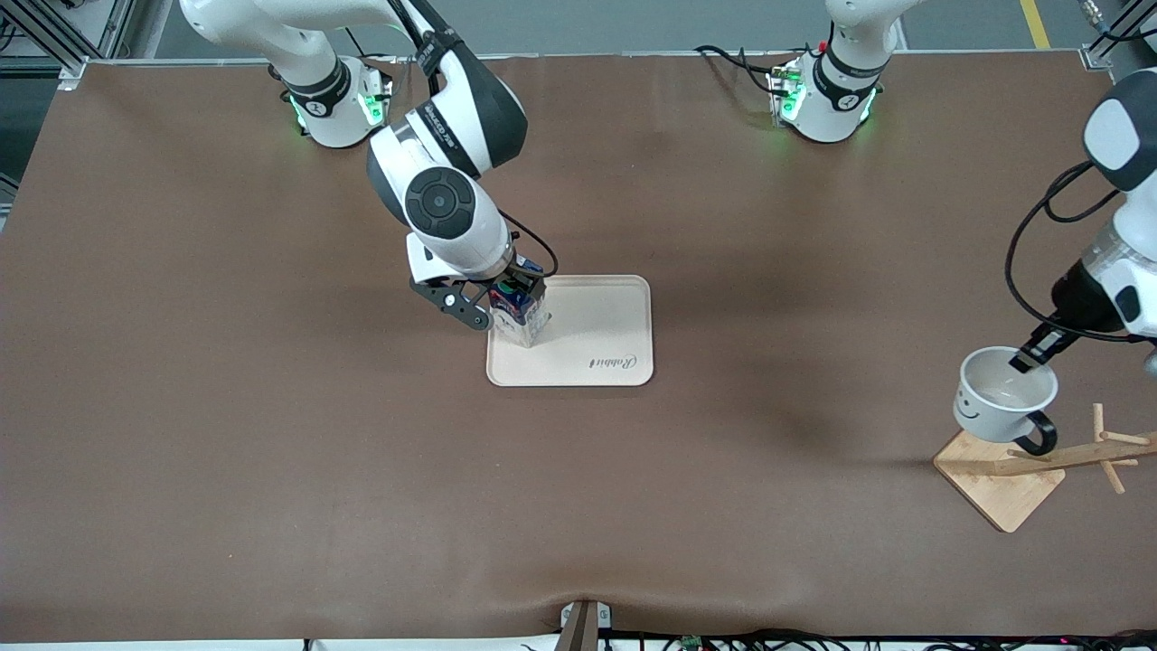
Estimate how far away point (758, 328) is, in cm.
112.0
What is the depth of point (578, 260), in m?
1.18
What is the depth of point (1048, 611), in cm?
94.2
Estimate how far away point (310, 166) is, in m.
1.27
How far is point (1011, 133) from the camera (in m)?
1.27
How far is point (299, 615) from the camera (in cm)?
96.3
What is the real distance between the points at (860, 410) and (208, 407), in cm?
118.2
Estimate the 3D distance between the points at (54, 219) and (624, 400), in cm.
123.1
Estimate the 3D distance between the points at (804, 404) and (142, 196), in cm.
140.0
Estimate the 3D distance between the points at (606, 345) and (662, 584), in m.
0.42
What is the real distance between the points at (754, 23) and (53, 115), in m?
2.31
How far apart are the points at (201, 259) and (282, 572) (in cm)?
63.9
